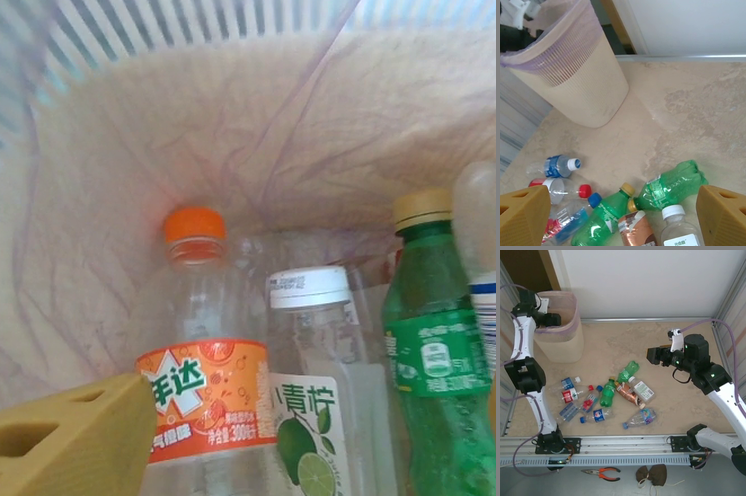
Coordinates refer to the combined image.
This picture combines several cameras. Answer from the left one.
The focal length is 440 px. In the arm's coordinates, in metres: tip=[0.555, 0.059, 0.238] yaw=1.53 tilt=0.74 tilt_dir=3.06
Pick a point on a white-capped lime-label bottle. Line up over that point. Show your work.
White-capped lime-label bottle: pixel (313, 411)
Spot straight below the gripper: (305, 371)
Error right in the picture ≈ 0.004 m
Error up in the picture ≈ -0.018 m
Picture right, in the arm's axes = (cos(yaw), sin(yaw)) = (cos(1.53), sin(1.53)) = (0.041, 0.999)
Picture up, in the arm's axes = (-sin(yaw), cos(yaw)) = (-0.999, 0.041)
Move = error right × picture right + error up × picture up = 0.004 × (0.041, 0.999) + (-0.018) × (-0.999, 0.041) = (0.018, 0.003) m
New position = tip + move = (0.555, 0.059) + (0.018, 0.003) = (0.573, 0.062) m
Distance to move = √(0.018² + 0.003²) = 0.018 m
Lined up to begin with (within 0.02 m)? 0.018 < 0.02, so yes
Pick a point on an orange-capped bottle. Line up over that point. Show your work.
Orange-capped bottle: pixel (195, 378)
Spot straight below the gripper: (305, 371)
Error right in the picture ≈ -0.044 m
Error up in the picture ≈ -0.003 m
Picture right, in the arm's axes = (cos(yaw), sin(yaw)) = (cos(1.53), sin(1.53)) = (0.041, 0.999)
Picture up, in the arm's axes = (-sin(yaw), cos(yaw)) = (-0.999, 0.041)
Move = error right × picture right + error up × picture up = -0.044 × (0.041, 0.999) + (-0.003) × (-0.999, 0.041) = (0.001, -0.044) m
New position = tip + move = (0.555, 0.059) + (0.001, -0.044) = (0.556, 0.015) m
Distance to move = √(0.001² + (-0.044)²) = 0.044 m
Lined up to begin with (within 0.02 m)? 0.044 ≥ 0.02, so no
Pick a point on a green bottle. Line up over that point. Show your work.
Green bottle: pixel (443, 389)
Spot straight below the gripper: (305, 371)
Error right in the picture ≈ 0.058 m
Error up in the picture ≈ -0.007 m
Picture right, in the arm's axes = (cos(yaw), sin(yaw)) = (cos(1.53), sin(1.53)) = (0.041, 0.999)
Picture up, in the arm's axes = (-sin(yaw), cos(yaw)) = (-0.999, 0.041)
Move = error right × picture right + error up × picture up = 0.058 × (0.041, 0.999) + (-0.007) × (-0.999, 0.041) = (0.009, 0.058) m
New position = tip + move = (0.555, 0.059) + (0.009, 0.058) = (0.564, 0.117) m
Distance to move = √(0.009² + 0.058²) = 0.059 m
Lined up to begin with (within 0.02 m)? 0.059 ≥ 0.02, so no
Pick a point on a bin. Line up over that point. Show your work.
Bin: pixel (184, 28)
Spot straight below the gripper: (305, 371)
Error right in the picture ≈ -0.038 m
Error up in the picture ≈ 0.094 m
Picture right, in the arm's axes = (cos(yaw), sin(yaw)) = (cos(1.53), sin(1.53)) = (0.041, 0.999)
Picture up, in the arm's axes = (-sin(yaw), cos(yaw)) = (-0.999, 0.041)
Move = error right × picture right + error up × picture up = -0.038 × (0.041, 0.999) + 0.094 × (-0.999, 0.041) = (-0.095, -0.034) m
New position = tip + move = (0.555, 0.059) + (-0.095, -0.034) = (0.460, 0.025) m
Distance to move = √((-0.095)² + (-0.034)²) = 0.101 m
Lined up to begin with (within 0.02 m)? 0.101 ≥ 0.02, so no
